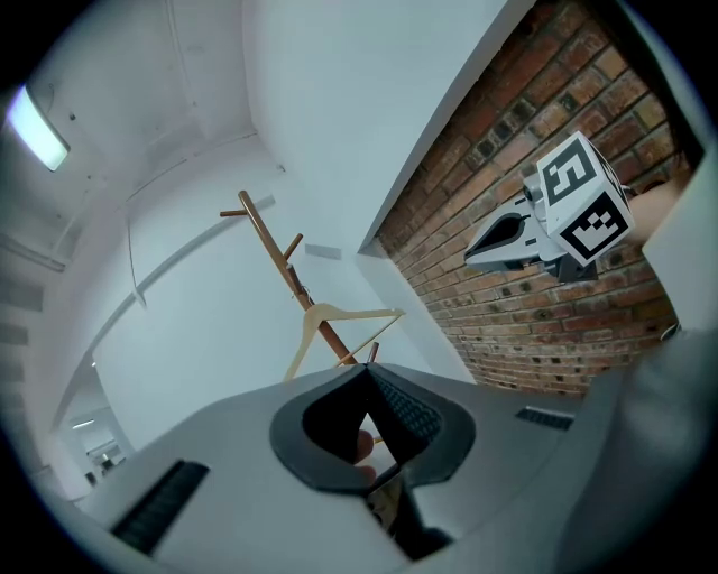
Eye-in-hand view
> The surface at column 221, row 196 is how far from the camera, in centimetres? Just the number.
91.4
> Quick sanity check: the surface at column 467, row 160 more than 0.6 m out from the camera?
No
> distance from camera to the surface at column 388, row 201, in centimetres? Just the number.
57.5
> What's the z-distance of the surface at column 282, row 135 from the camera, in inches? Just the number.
31.5
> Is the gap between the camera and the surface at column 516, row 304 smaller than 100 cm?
Yes
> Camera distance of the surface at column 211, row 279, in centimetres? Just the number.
84.1
